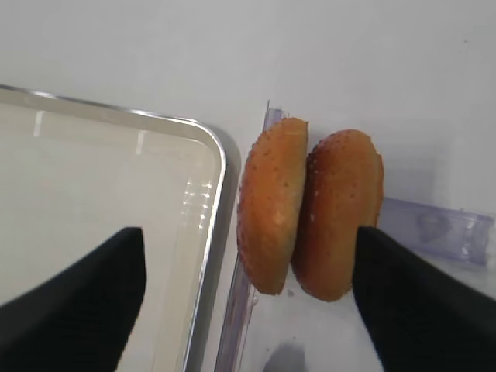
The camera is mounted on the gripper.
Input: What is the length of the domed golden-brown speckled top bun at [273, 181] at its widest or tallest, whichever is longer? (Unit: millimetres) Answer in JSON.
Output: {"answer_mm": 85}
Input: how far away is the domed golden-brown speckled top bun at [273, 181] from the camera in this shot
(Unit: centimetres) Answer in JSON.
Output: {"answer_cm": 17}
